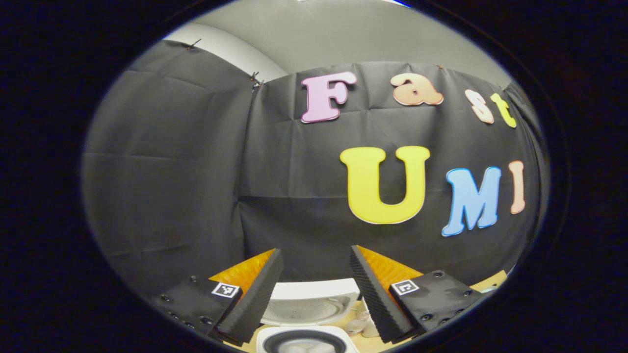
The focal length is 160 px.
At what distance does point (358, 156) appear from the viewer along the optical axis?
2.016 feet

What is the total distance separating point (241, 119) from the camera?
0.788 m

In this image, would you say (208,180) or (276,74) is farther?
(276,74)

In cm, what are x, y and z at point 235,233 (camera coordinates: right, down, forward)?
(-40.4, 32.6, 68.8)

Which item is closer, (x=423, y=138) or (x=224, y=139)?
(x=423, y=138)

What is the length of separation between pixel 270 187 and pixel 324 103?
54.5cm

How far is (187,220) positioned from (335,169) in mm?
687

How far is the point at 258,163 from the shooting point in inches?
29.92

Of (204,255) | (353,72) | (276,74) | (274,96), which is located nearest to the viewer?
(204,255)

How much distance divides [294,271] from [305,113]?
35.08 inches

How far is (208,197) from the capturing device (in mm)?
589

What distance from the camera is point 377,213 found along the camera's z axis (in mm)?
558

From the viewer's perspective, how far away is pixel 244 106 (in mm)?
804

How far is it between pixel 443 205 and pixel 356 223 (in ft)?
1.237

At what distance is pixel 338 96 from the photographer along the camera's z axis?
686 mm

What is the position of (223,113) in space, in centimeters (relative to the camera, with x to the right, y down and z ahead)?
(-48.1, -39.1, 66.9)

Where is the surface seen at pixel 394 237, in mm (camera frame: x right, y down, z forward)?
(317, 268, 521)

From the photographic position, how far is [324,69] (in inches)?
29.45

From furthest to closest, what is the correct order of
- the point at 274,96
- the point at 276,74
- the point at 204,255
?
1. the point at 276,74
2. the point at 274,96
3. the point at 204,255

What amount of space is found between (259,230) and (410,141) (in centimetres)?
83.5

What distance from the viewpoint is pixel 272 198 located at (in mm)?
706

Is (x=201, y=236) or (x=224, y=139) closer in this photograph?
(x=201, y=236)

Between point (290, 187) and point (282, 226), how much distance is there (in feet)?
0.682
